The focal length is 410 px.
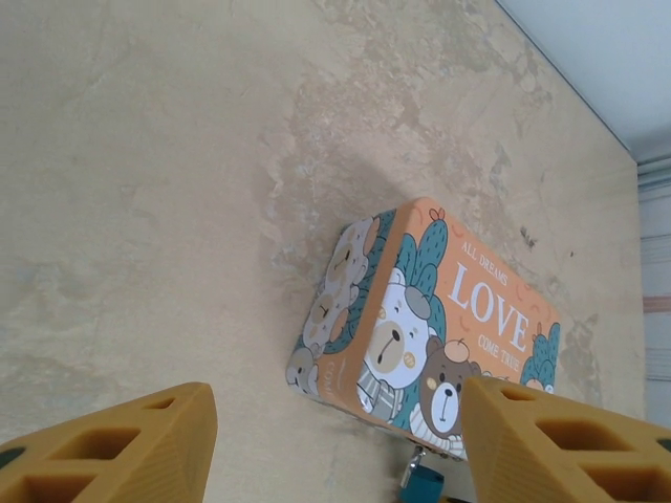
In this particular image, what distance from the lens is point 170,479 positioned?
0.071 meters

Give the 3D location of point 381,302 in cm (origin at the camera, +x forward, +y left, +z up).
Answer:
(21.2, -2.5, -2.6)

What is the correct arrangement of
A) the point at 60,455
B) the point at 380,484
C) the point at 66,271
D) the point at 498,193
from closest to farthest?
the point at 60,455 → the point at 66,271 → the point at 380,484 → the point at 498,193

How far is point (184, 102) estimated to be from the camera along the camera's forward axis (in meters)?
0.242

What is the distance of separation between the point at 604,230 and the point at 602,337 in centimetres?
15.6

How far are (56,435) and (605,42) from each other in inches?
29.87

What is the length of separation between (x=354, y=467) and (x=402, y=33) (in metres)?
0.361

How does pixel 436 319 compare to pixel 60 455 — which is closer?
pixel 60 455

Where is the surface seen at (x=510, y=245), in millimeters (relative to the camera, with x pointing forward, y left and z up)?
(422, -183, 6)

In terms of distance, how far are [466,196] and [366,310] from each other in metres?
0.219

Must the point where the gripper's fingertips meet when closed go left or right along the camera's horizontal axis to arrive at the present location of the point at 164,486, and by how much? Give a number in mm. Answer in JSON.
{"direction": "left", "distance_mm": 31}

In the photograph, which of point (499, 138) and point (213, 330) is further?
point (499, 138)

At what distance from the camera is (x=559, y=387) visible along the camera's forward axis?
1.434ft

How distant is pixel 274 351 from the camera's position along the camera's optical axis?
251 millimetres

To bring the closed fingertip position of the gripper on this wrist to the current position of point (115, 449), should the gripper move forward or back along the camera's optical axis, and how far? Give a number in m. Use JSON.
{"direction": "back", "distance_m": 0.021}

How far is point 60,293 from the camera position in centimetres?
19.2

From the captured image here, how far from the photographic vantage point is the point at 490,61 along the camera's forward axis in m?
0.456

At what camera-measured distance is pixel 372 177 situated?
1.056ft

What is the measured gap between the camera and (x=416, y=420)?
21.2 cm

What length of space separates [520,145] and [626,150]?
344mm

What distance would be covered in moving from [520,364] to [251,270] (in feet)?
0.623

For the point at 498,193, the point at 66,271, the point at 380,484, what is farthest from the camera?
the point at 498,193

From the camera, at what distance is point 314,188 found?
287 mm

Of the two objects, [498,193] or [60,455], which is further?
[498,193]

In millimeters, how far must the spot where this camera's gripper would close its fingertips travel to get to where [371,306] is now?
126

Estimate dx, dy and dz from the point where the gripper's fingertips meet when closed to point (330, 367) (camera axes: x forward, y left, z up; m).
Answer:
(0.127, 0.003, -0.027)

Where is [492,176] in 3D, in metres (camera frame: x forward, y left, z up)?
(0.422, -0.165, 0.077)
